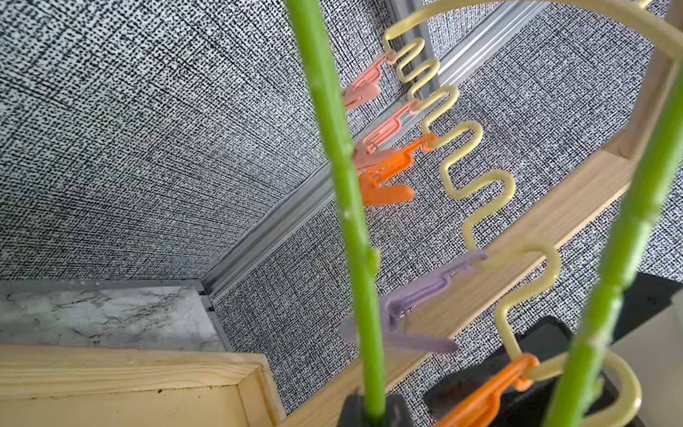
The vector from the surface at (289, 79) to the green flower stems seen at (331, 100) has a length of 366mm.
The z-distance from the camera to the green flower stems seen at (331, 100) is 58mm.
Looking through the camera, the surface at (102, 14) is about 261mm away.
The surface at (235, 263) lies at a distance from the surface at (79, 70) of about 367mm.
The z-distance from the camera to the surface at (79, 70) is 281mm.
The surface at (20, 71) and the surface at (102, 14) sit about 66mm from each other.
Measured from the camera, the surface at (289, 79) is 399mm away.
